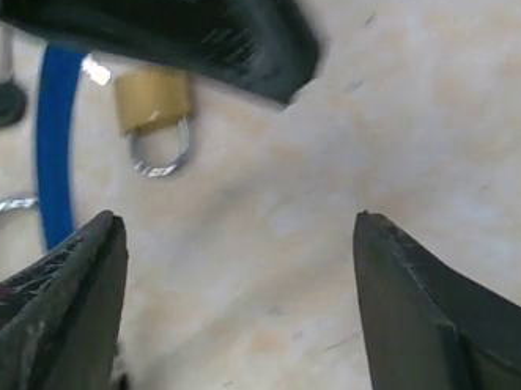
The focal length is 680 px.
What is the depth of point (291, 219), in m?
0.313
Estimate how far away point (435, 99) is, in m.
0.327
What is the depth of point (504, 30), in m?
0.337
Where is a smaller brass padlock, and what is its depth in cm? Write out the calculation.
Position in the image: (155, 106)
Endpoints: (121, 127), (192, 116)
Size in pixels = sqrt((192 - 121)^2 + (127 - 116)^2) = 72 px
Real size ≈ 3.5 cm
Distance from the camera = focal length * real size / size in pixels = 680 * 3.5 / 72 = 33.1 cm
